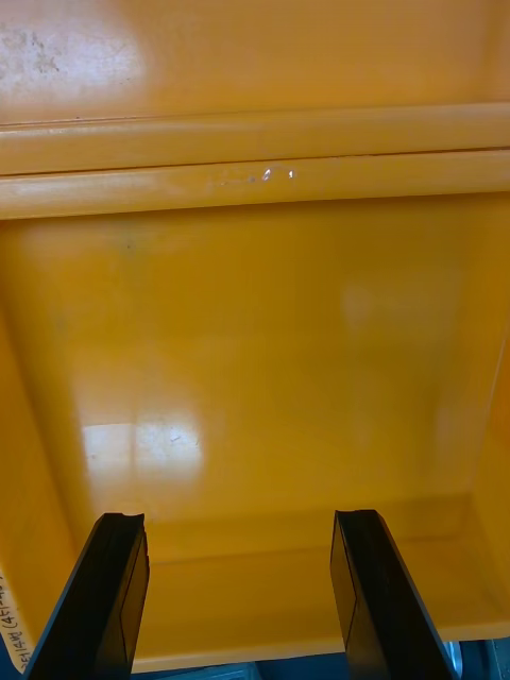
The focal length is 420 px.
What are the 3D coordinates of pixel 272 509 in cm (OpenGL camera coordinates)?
(2.0, -13.1, -30.4)

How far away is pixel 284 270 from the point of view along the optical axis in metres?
0.234

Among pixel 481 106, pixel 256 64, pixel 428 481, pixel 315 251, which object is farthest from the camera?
pixel 428 481

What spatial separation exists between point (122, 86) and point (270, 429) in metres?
0.212

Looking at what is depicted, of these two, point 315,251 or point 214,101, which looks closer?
point 214,101

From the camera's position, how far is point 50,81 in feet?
0.629

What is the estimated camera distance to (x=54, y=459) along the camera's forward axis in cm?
27.6

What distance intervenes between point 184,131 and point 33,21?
0.104 metres

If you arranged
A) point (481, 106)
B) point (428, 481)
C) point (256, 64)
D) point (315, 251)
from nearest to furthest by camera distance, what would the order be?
point (481, 106) → point (256, 64) → point (315, 251) → point (428, 481)

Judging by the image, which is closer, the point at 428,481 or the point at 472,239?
the point at 472,239

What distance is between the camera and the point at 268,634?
0.274 metres

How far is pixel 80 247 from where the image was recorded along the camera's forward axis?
222 mm

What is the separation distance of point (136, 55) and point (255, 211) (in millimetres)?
90

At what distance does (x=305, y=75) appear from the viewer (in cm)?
19.7

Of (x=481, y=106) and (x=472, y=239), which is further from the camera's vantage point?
(x=472, y=239)

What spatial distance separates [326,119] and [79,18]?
12.5 centimetres

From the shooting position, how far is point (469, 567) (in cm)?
30.3

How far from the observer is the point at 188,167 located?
0.151m

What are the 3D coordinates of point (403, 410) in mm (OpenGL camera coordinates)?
(105, -54, -277)

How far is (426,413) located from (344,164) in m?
0.192

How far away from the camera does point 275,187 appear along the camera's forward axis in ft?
0.510

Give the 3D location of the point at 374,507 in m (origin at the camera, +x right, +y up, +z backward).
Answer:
(0.097, -0.133, -0.310)

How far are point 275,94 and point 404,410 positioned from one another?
20.6 centimetres
